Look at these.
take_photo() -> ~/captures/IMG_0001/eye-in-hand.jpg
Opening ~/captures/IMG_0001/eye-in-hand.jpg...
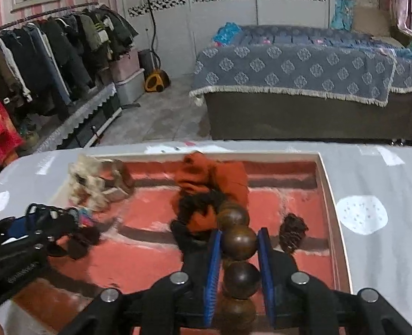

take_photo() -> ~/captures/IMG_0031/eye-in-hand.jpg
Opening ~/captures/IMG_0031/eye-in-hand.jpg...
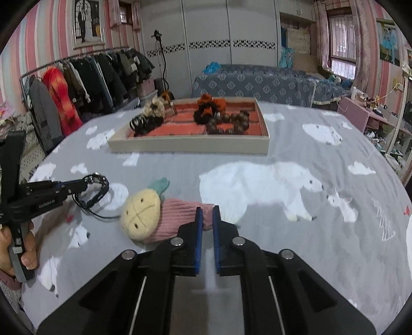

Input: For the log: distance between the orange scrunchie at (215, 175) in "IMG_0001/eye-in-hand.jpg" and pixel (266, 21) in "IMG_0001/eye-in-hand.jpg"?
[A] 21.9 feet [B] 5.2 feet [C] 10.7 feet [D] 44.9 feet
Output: [C]
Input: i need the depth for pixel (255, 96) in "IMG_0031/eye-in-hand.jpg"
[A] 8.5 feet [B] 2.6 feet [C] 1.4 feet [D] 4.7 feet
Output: [D]
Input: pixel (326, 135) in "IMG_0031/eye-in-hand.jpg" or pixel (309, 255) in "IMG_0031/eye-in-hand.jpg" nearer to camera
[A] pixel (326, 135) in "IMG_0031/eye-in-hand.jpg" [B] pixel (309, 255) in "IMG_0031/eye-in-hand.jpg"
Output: [B]
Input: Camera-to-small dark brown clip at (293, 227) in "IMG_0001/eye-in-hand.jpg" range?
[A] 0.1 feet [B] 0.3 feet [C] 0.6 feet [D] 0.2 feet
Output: [C]
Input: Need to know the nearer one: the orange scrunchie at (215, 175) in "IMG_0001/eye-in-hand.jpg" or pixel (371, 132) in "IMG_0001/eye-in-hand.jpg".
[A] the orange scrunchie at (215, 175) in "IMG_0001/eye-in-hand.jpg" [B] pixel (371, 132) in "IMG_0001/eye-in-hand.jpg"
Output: [A]
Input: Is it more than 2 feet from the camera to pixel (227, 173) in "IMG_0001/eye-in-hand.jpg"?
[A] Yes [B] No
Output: [B]
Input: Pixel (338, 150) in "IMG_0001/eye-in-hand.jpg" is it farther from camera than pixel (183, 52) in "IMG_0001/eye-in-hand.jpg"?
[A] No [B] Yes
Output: [A]
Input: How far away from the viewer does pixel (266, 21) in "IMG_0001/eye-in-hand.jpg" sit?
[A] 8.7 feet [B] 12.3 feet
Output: [A]
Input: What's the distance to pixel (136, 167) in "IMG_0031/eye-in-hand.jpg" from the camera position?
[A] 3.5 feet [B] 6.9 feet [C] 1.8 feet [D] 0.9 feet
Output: [D]
